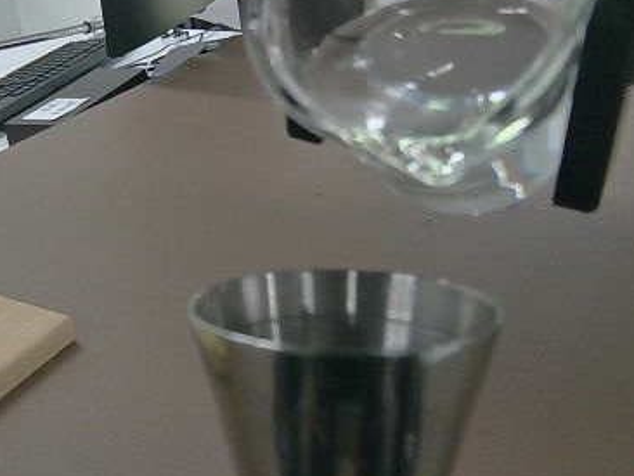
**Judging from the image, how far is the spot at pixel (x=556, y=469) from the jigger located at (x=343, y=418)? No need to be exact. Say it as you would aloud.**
Two hundred eighty-six millimetres.

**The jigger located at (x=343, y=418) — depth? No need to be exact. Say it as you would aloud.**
One hundred seven millimetres.

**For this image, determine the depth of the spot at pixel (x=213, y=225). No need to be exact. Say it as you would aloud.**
Five hundred ninety-five millimetres.

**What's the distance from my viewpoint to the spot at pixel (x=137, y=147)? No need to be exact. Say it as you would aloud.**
Seven hundred fifty millimetres.

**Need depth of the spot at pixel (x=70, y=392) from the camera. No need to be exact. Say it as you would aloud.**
Four hundred thirty-four millimetres.

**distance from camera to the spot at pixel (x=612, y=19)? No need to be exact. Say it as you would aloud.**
One hundred seventeen millimetres.

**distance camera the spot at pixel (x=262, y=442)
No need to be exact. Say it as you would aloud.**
One hundred thirteen millimetres.

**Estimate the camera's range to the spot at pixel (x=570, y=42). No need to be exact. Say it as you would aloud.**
One hundred seventeen millimetres.

